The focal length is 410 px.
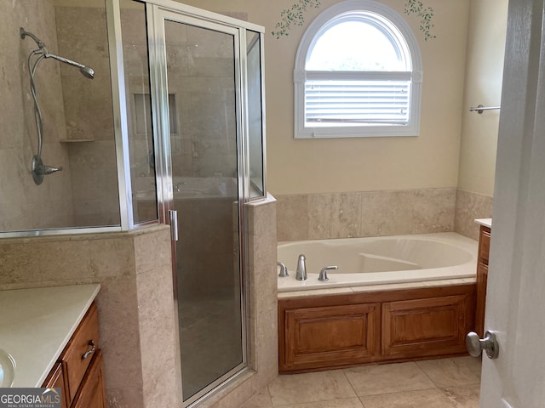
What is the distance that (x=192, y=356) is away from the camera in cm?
211

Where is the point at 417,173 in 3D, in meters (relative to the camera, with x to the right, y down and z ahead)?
(1.28, -0.27, 3.57)

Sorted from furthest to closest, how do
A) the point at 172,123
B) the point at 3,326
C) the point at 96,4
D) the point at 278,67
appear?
the point at 278,67
the point at 96,4
the point at 172,123
the point at 3,326

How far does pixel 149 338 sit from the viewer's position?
67.2 inches

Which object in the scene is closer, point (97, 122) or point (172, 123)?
point (172, 123)

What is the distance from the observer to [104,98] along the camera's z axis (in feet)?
6.95

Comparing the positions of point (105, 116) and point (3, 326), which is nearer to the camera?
point (3, 326)

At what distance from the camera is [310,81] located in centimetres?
330

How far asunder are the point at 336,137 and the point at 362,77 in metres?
0.53

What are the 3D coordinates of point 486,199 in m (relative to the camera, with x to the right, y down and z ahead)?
(1.69, -0.04, 3.20)

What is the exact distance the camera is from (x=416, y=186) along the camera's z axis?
359 centimetres

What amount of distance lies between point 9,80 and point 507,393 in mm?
2350

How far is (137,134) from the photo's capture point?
1.74 m

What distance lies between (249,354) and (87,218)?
3.80 ft

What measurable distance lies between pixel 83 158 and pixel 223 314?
128cm

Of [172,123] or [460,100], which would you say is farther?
[460,100]

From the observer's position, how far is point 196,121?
2.14 m

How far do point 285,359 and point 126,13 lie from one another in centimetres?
204

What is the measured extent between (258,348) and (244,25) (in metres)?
1.77

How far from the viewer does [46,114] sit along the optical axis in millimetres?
2408

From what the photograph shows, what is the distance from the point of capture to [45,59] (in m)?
2.38

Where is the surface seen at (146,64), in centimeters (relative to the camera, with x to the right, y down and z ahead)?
(-54, -60, 173)

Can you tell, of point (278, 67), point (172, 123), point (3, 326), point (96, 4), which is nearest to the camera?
point (3, 326)
